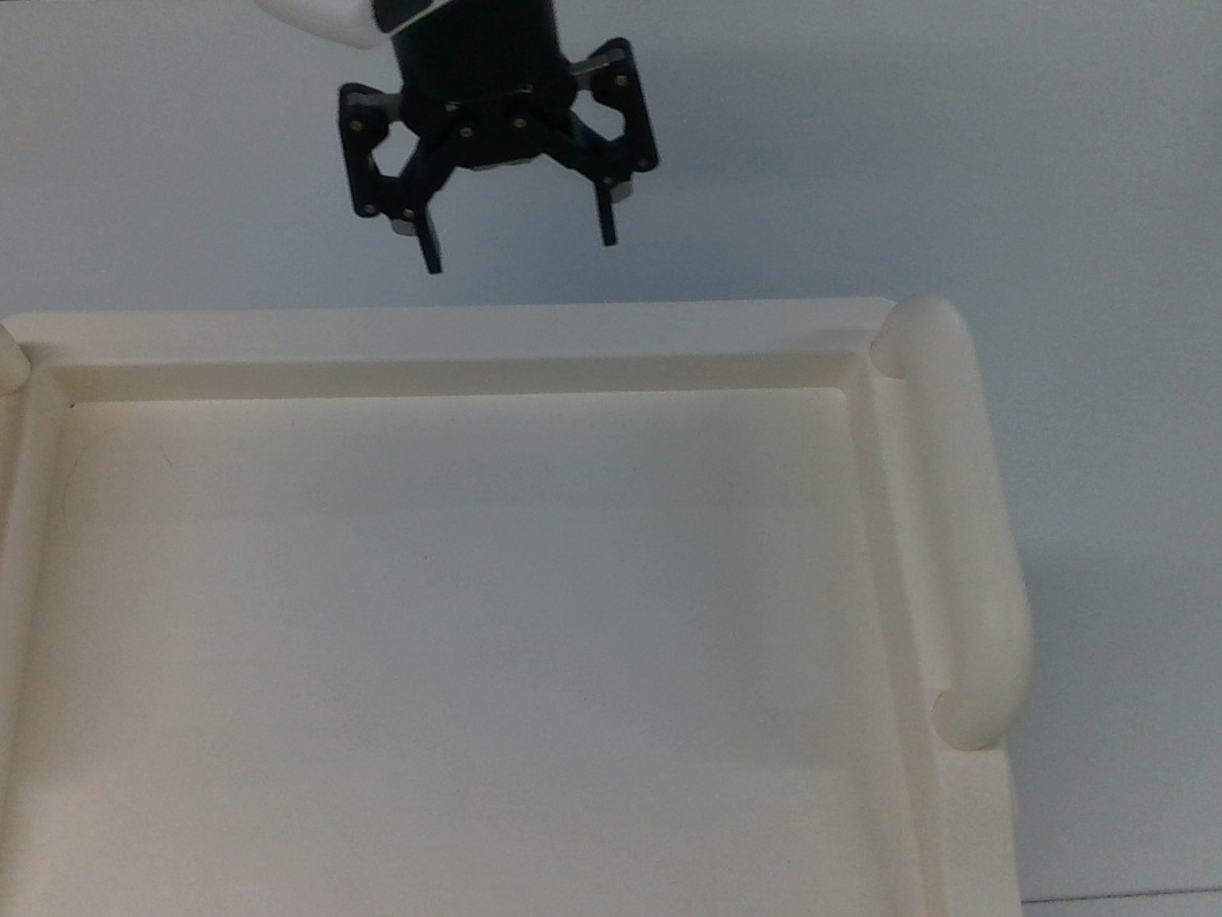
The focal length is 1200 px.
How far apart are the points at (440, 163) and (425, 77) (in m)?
0.054
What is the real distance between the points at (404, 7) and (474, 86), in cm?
6.7
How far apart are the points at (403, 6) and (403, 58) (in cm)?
7.5
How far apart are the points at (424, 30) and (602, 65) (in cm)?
9.1
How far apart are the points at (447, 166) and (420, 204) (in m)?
0.029
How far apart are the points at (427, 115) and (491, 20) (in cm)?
7.1
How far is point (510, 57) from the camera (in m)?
0.508
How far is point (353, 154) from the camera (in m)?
0.563
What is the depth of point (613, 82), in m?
0.548
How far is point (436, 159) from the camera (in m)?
0.564
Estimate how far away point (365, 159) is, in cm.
56.6
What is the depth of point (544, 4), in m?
0.507
